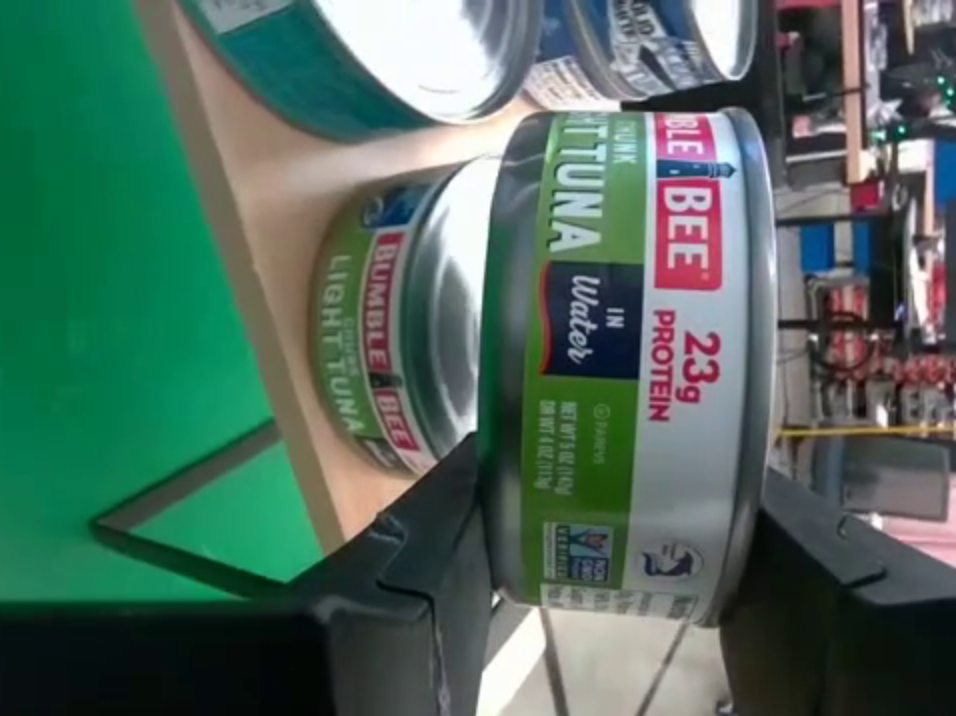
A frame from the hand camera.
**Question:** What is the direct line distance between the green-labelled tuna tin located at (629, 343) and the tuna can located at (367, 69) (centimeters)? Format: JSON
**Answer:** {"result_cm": 7.8}

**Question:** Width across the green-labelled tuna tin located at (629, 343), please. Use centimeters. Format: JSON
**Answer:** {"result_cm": 3.5}

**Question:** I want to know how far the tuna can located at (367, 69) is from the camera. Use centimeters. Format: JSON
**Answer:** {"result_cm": 11.7}

